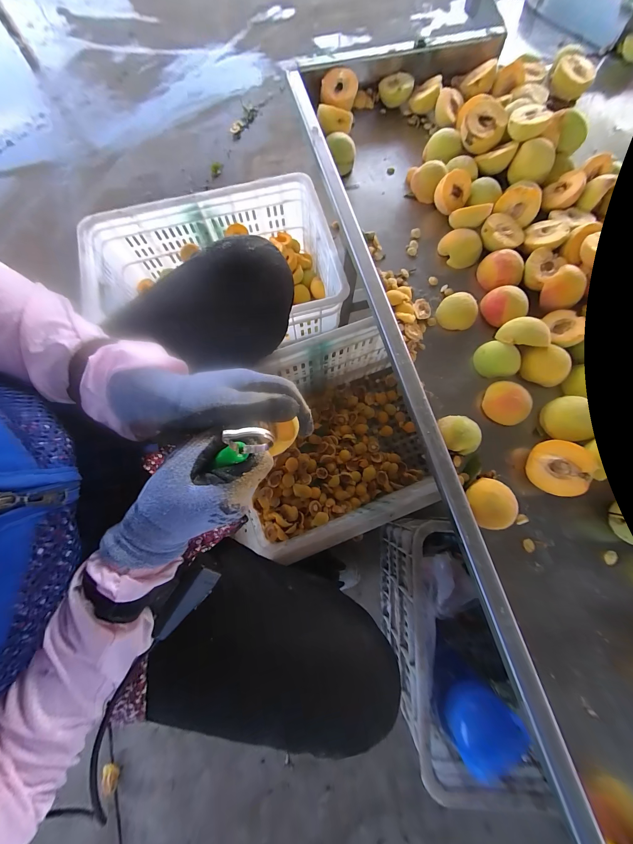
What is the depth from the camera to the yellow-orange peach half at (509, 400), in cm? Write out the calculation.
Edge pixels: (480, 403), (533, 403)
Real size across the line of sight ≈ 6.7 cm
Apparent size = 533 - 480 = 53 px
Focal length ≈ 290 px
Depth = focal length × real size / apparent size = 290 × 6.7 / 53 = 36.7 cm
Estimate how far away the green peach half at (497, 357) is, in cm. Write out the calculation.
Edge pixels: (472, 359), (521, 359)
Real size across the line of sight ≈ 6.6 cm
Apparent size = 521 - 472 = 49 px
Depth = focal length × real size / apparent size = 290 × 6.6 / 49 = 39.1 cm
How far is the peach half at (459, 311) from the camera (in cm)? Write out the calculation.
Edge pixels: (435, 312), (478, 312)
Real size across the line of sight ≈ 6.2 cm
Apparent size = 478 - 435 = 43 px
Depth = focal length × real size / apparent size = 290 × 6.2 / 43 = 41.8 cm
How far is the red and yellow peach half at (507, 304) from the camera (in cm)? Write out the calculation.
Edge pixels: (481, 315), (526, 294)
Real size across the line of sight ≈ 6.9 cm
Apparent size = √((526 - 481)² + (315 - 294)²) = 50 px
Depth = focal length × real size / apparent size = 290 × 6.9 / 50 = 40.0 cm
